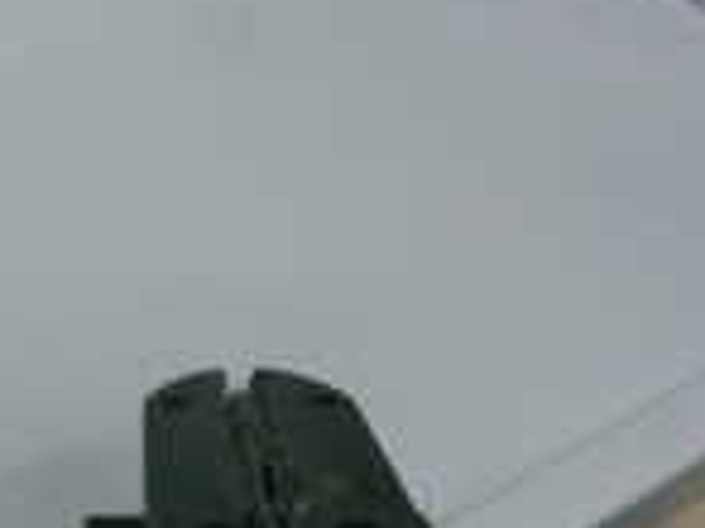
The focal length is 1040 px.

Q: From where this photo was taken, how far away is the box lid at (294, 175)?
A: 6.8 inches
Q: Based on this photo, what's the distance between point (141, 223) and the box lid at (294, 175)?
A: 1.2 inches
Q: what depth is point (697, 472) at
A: 4.6 inches
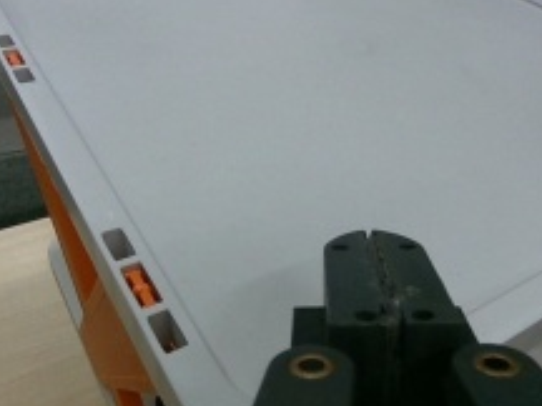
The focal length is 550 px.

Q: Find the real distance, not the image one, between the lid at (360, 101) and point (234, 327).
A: 4.2 inches
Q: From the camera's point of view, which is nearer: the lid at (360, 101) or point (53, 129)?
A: point (53, 129)
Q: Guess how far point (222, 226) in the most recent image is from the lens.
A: 4.5 inches
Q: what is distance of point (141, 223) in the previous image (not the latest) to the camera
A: 6.0 inches
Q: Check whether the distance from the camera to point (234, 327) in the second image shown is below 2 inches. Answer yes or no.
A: no
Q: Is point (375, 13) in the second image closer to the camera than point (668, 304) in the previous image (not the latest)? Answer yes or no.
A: no
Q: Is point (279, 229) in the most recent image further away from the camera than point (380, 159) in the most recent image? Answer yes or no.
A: no
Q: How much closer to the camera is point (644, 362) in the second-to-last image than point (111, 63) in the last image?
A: 1.5 inches
